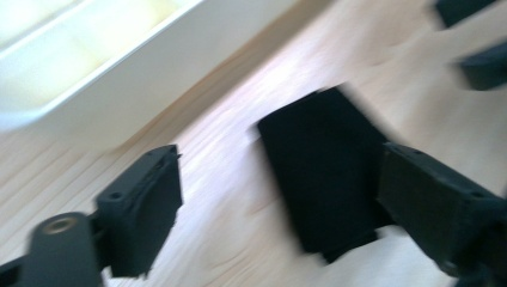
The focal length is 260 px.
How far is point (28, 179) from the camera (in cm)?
16.9
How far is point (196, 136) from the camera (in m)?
0.18
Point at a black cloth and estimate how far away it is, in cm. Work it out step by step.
Position in the image: (323, 141)
Endpoints: (308, 95), (362, 245)
Span in pixels = sqrt((362 - 308)^2 + (245 - 95)^2) = 159 px
Physical span ≈ 10.4 cm
Distance from the camera = focal length * physical span / span in pixels = 260 * 10.4 / 159 = 17.0 cm
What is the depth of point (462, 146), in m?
0.20
